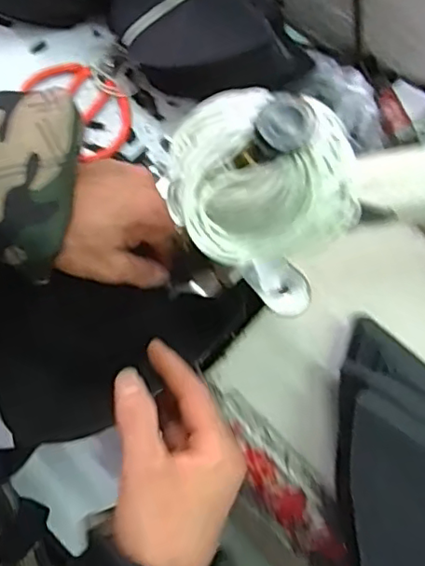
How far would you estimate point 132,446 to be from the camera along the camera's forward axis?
1.040ft

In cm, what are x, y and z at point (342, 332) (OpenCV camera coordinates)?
(8.7, 3.2, 42.9)

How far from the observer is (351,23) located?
585 millimetres

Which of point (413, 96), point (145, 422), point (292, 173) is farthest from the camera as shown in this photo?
point (413, 96)

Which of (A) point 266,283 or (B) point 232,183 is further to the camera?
(A) point 266,283

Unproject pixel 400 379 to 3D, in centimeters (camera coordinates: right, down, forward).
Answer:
(11.3, 5.7, 39.0)

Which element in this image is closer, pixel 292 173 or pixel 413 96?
pixel 292 173

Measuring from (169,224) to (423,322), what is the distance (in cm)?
20.1

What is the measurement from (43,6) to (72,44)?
5.3cm

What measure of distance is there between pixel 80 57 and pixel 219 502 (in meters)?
0.477

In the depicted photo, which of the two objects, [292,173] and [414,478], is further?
[414,478]

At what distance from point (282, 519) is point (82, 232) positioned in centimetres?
23.0

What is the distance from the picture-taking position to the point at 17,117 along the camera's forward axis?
1.029ft

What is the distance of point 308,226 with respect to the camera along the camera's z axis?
24.0 cm

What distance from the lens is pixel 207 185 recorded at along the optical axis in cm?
22.7

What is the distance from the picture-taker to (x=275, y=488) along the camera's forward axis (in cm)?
40.6

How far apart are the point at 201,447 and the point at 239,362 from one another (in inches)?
3.81

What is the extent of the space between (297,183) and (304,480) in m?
0.245

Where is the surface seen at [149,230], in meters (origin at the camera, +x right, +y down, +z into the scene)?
(-0.040, -0.033, 0.354)

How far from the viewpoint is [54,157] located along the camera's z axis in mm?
315

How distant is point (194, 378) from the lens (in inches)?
13.83

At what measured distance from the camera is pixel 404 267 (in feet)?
1.472

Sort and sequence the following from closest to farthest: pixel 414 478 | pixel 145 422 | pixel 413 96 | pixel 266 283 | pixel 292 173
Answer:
pixel 292 173 < pixel 145 422 < pixel 414 478 < pixel 266 283 < pixel 413 96
